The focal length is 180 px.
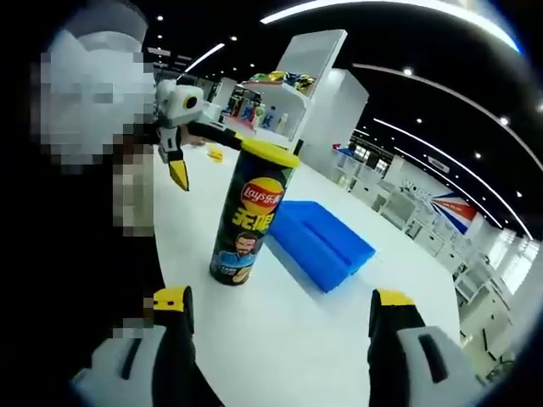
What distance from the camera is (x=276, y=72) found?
4.019ft

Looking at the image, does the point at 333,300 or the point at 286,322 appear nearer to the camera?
the point at 286,322

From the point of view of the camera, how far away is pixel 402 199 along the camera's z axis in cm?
197.4

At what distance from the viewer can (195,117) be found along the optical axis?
27.1 centimetres

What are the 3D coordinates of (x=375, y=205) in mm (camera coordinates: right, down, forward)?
(1349, 23, 2303)

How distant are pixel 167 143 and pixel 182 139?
0.083 meters

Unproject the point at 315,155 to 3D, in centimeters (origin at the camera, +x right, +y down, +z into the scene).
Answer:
(60.7, -85.4, 303.9)

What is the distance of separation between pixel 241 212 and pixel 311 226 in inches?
14.02

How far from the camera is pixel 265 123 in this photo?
1501mm

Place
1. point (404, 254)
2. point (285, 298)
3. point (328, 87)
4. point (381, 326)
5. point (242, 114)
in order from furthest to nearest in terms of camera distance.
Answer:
point (328, 87)
point (242, 114)
point (404, 254)
point (285, 298)
point (381, 326)

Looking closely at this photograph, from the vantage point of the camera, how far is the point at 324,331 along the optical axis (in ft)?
0.757

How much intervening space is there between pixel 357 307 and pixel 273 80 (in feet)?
4.701

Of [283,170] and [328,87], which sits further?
[328,87]

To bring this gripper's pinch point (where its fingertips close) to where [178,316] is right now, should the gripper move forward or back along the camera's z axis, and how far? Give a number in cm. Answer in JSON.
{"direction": "back", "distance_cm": 6.8}

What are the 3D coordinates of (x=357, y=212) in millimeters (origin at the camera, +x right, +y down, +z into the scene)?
(409, 45, 891)

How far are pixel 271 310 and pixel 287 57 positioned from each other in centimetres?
207.9

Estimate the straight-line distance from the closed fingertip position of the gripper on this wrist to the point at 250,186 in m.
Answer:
0.098

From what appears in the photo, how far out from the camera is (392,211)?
82.81 inches

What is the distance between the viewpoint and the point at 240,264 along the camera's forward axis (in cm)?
23.1

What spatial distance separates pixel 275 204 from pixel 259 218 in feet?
0.076

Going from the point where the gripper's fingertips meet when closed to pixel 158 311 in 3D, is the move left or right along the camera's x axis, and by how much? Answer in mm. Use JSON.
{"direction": "left", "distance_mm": 69}

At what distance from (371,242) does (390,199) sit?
1929 mm

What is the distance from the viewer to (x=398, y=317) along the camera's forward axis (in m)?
0.061

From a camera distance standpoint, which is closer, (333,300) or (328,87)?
(333,300)

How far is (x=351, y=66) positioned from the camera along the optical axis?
94.78 inches

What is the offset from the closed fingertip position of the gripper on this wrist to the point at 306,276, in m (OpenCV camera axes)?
(0.041, 0.092, 0.211)

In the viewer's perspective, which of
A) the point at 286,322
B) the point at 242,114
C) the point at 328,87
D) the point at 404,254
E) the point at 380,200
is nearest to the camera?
the point at 286,322
